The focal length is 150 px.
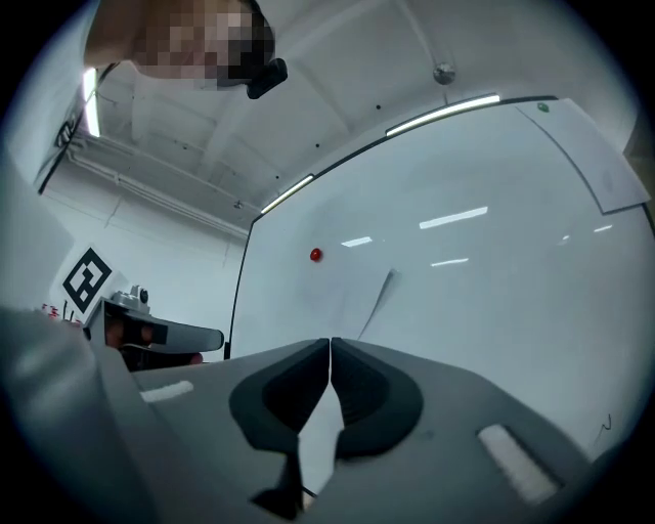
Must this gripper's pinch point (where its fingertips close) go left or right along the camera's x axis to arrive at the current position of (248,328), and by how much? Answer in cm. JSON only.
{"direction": "left", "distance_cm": 25.6}

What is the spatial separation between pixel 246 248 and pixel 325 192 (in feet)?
1.554

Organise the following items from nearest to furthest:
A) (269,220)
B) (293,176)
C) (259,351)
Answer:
(259,351)
(269,220)
(293,176)

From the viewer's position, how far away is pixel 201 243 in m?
2.579

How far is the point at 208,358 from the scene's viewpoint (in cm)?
217.3

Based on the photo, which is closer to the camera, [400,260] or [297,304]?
[400,260]

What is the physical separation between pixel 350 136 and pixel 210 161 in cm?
259.8

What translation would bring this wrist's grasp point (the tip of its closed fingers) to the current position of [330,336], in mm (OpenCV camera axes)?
(12, 85, 157)

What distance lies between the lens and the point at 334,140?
2.069 metres

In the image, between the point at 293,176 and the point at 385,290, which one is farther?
the point at 293,176

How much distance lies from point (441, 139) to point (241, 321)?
780mm

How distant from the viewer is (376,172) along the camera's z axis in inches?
12.23

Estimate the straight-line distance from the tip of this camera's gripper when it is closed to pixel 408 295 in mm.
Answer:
157

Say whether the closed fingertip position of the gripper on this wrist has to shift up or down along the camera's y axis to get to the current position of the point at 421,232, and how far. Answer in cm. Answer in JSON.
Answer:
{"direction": "up", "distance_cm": 9.6}

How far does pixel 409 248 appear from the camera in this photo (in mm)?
222

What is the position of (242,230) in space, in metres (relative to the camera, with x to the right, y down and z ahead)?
(-1.798, -0.622, 2.994)

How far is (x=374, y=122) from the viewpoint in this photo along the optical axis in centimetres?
171.7

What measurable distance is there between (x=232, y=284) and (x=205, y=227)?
1.320 m

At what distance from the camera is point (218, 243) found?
112.42 inches

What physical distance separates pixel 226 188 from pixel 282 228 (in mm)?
3476

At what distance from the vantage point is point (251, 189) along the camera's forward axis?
3025 mm

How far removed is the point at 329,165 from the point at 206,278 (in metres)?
3.092

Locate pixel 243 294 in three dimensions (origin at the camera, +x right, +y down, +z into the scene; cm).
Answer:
(-32.9, 13.3, 55.3)

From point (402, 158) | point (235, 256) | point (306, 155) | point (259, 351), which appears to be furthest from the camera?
point (235, 256)

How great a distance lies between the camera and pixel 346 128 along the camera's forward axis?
1865mm

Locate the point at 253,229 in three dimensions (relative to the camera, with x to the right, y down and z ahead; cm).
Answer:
(-35.0, -14.4, 68.4)
